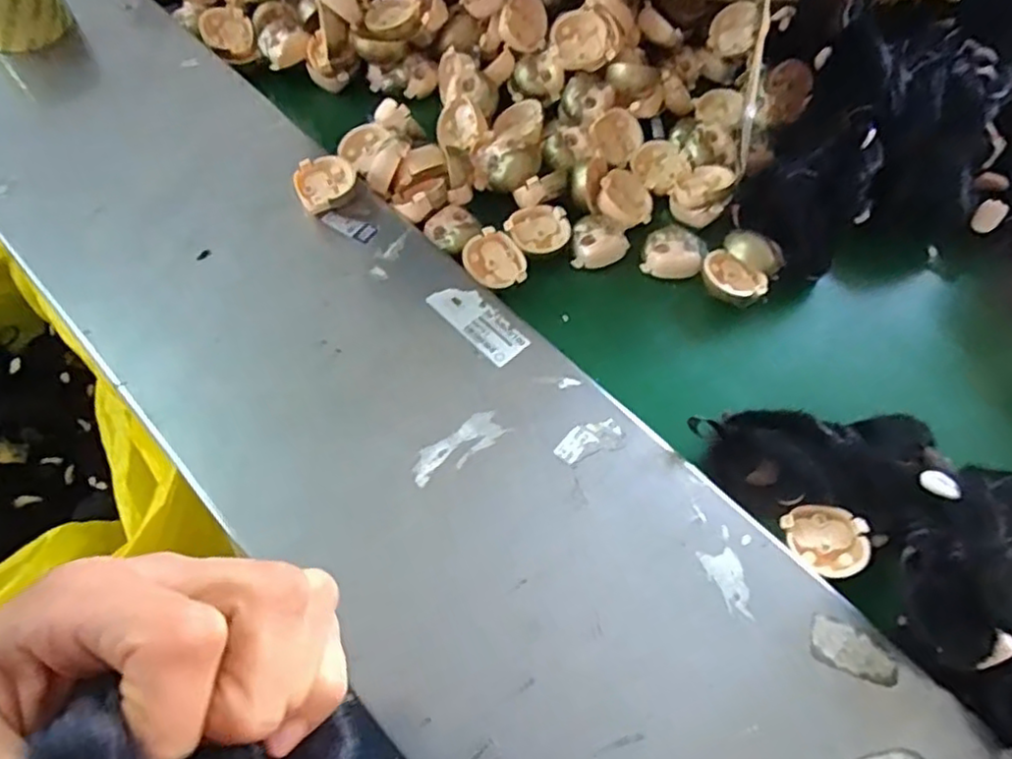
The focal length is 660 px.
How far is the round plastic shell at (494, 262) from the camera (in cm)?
51.9
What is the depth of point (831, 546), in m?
0.413
